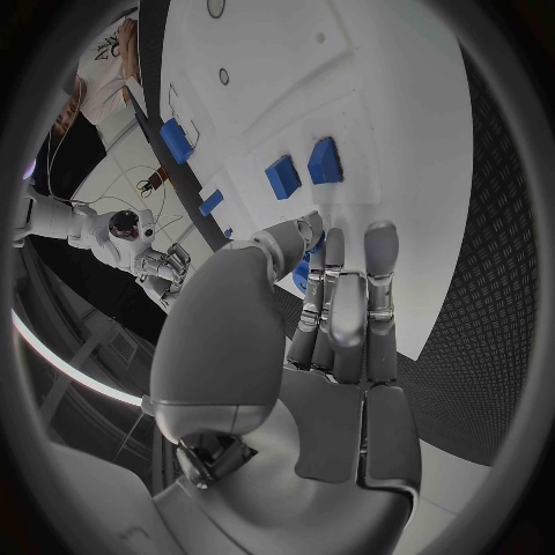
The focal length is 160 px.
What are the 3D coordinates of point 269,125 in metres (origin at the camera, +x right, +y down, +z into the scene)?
(-0.007, -0.088, 0.094)

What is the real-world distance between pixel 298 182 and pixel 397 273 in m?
0.094

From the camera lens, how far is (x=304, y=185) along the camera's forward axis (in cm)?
11.0

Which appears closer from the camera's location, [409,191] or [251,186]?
[409,191]

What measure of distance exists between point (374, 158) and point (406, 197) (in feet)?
0.081

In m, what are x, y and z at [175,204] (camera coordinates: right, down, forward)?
(-1.020, -0.570, 1.263)

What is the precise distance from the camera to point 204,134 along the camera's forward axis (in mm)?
158

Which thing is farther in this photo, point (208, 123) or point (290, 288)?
point (290, 288)

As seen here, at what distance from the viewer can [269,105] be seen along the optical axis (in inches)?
3.23

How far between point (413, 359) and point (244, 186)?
0.857 feet

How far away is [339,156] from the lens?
0.253 ft

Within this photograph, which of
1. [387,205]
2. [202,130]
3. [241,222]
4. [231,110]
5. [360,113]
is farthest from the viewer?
[241,222]

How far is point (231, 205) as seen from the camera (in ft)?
0.732

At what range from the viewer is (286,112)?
3.12 inches

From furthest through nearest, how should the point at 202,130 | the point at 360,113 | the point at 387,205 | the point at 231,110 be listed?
the point at 202,130
the point at 231,110
the point at 387,205
the point at 360,113

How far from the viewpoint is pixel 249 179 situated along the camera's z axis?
157mm

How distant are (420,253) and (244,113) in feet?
0.504

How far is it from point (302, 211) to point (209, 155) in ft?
0.513

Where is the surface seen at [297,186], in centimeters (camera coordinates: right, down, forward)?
(1.3, -5.5, 11.2)

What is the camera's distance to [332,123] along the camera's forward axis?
0.067 metres

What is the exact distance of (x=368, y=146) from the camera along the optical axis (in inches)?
2.48

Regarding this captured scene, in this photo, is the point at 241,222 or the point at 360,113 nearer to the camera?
the point at 360,113
